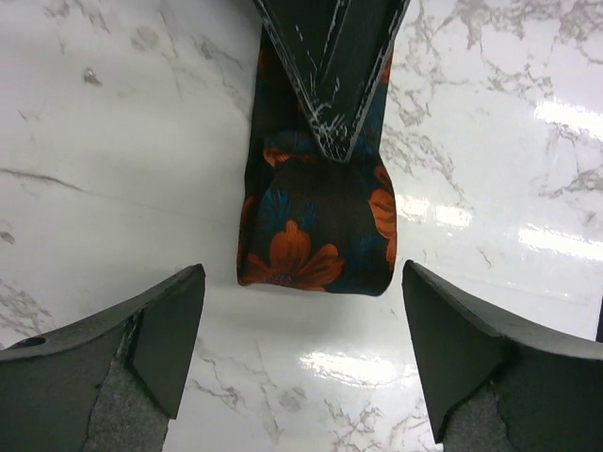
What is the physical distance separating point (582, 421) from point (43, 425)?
0.087m

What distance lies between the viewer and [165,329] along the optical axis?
11.0 cm

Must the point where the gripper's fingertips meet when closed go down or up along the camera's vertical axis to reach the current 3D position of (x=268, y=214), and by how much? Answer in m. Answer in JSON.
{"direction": "up", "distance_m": 0.024}

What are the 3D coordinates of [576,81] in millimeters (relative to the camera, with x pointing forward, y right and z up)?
(219, 161, 87)

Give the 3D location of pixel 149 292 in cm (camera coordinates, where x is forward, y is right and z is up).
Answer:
(11.4, -4.9, -2.0)

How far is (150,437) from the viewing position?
9.9 cm

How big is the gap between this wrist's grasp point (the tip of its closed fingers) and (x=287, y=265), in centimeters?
1.0

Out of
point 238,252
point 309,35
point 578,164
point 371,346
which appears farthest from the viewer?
point 578,164

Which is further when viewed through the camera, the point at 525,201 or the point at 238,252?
the point at 525,201

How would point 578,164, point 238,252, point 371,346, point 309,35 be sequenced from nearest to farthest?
point 309,35
point 238,252
point 371,346
point 578,164

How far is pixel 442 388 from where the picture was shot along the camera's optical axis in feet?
0.353

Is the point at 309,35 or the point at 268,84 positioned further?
the point at 268,84

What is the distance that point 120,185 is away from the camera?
178 mm

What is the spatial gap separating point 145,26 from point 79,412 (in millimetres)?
181

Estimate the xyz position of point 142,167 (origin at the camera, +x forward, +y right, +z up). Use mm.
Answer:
(180, -80, 30)

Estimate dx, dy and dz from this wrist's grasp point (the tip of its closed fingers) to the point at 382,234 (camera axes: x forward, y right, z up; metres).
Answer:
(0.012, 0.035, 0.016)

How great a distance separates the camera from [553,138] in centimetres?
21.5

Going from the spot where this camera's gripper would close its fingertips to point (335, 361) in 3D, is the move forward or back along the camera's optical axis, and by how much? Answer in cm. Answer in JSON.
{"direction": "forward", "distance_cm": 4.1}

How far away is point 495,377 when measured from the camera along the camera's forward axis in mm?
77

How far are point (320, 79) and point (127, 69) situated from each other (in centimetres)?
9.9

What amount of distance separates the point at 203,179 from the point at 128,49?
7.4cm

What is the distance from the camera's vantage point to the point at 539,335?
79mm

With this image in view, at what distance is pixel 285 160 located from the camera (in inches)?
6.57

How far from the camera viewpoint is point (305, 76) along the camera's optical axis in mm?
155

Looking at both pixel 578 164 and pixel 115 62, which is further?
pixel 578 164

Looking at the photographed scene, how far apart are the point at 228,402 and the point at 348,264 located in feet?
0.304

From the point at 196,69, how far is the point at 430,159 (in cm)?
13.1
